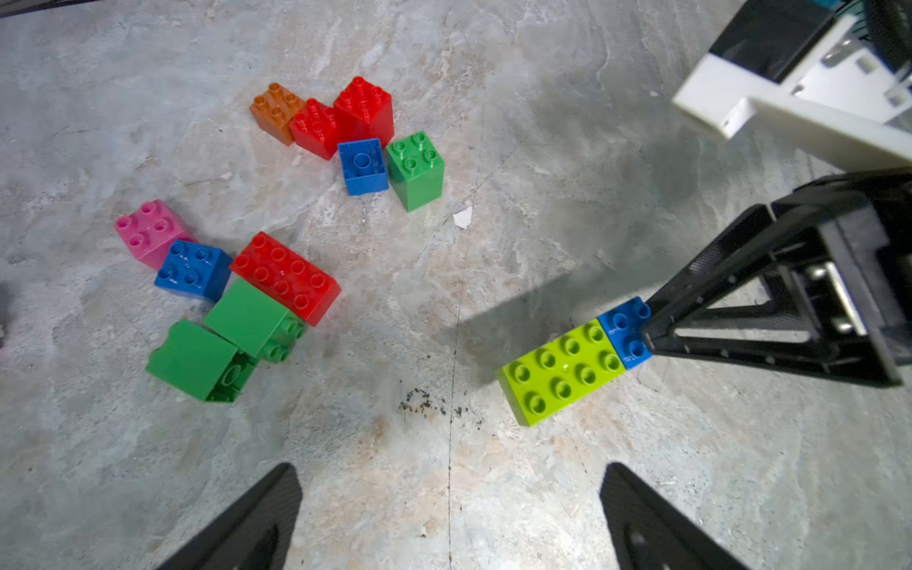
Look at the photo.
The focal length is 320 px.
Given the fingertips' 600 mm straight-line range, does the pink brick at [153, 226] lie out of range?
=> no
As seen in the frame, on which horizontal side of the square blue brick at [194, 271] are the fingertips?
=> right
